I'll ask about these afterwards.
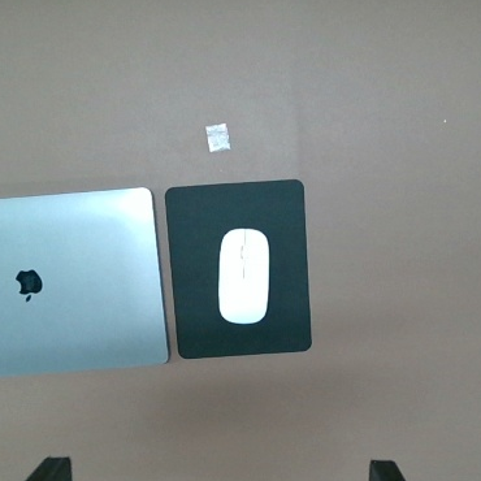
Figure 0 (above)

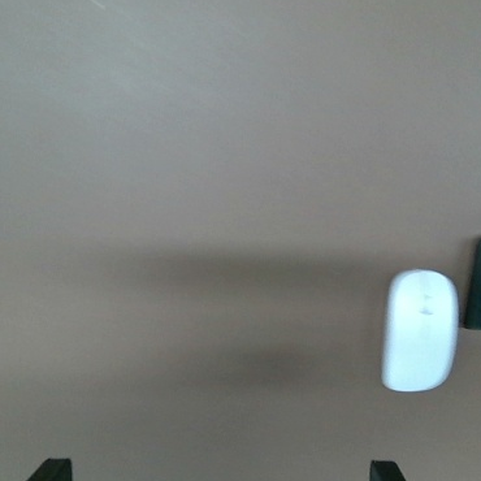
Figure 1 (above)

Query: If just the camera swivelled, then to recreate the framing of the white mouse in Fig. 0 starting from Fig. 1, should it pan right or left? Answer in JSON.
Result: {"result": "right"}
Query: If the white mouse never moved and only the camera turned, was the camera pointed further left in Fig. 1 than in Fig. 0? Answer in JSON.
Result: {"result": "yes"}
